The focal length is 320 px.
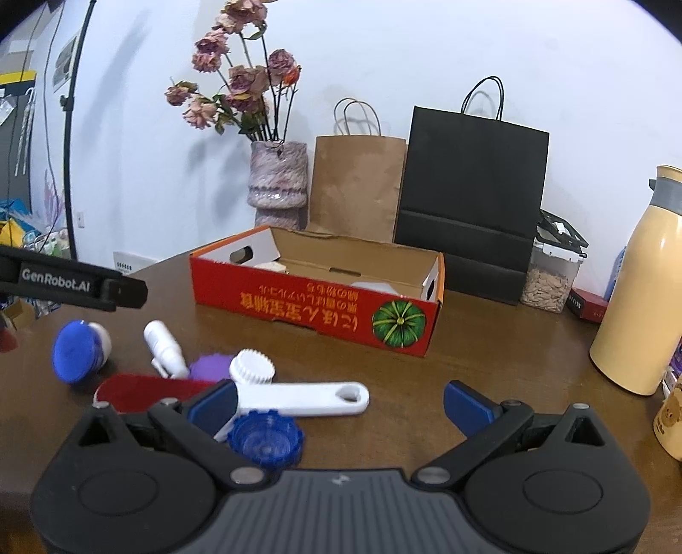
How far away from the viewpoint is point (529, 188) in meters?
0.443

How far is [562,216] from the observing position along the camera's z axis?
52.6cm

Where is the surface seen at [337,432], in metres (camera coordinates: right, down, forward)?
(-0.004, 0.100, 0.242)

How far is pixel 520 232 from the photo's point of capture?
47.5 centimetres

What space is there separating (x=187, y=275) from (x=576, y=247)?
2.297 ft

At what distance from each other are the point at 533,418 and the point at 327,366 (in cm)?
25.6

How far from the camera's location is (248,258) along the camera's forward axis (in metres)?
0.513

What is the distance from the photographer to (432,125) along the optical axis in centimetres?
47.3

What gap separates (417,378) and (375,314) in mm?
82

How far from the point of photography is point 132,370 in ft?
0.889

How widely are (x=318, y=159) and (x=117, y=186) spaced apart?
931 mm

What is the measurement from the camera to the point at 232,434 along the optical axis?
201mm

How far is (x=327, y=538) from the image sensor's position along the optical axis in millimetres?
40

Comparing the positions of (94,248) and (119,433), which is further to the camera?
(94,248)

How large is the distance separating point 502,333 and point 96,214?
1587 millimetres

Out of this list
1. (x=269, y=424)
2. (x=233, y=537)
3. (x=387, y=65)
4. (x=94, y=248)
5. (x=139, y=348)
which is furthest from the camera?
(x=94, y=248)

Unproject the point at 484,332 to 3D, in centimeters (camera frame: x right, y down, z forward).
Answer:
(20.1, 3.4, 41.7)

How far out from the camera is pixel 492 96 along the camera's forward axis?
484mm

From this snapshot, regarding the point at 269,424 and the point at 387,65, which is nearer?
the point at 269,424

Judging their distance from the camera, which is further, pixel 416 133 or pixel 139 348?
pixel 416 133

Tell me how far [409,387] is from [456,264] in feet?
1.040

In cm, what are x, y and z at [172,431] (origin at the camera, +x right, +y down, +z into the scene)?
(-4.4, 3.2, 6.9)

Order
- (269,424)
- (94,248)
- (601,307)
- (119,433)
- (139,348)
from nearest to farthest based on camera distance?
(119,433) → (269,424) → (139,348) → (601,307) → (94,248)
